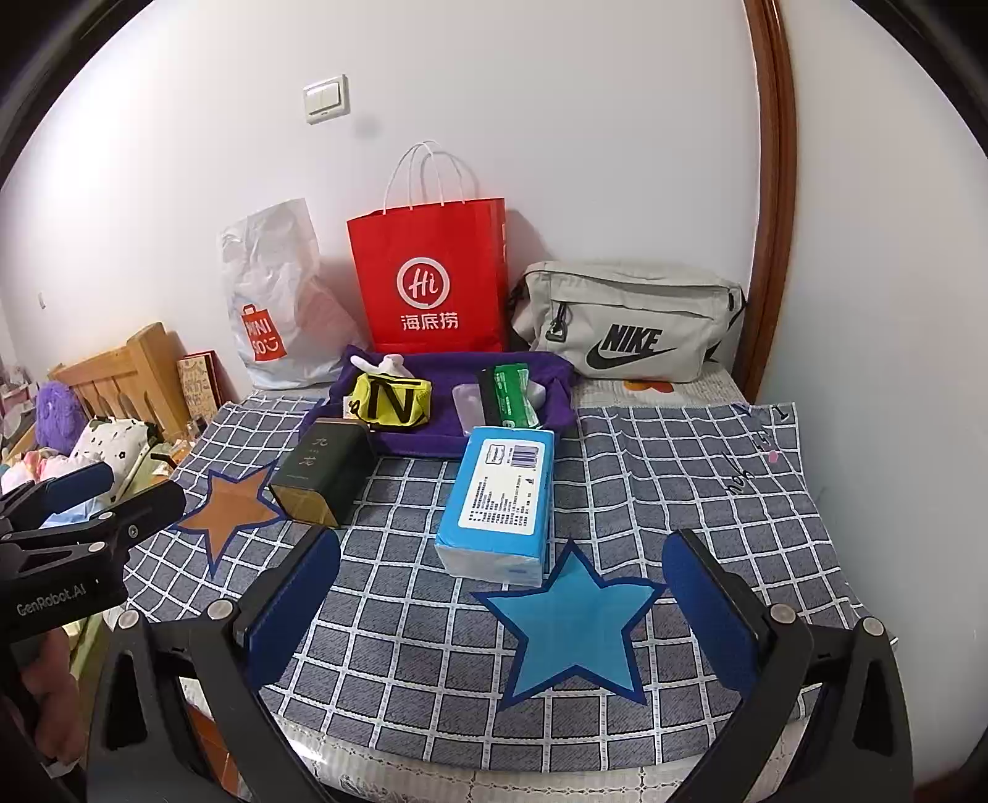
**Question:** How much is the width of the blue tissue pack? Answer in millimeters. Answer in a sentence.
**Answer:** The breadth of the blue tissue pack is about 93 millimeters.

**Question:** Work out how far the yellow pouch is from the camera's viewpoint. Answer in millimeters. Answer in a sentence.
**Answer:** The yellow pouch has a depth from the camera of 493 millimeters.

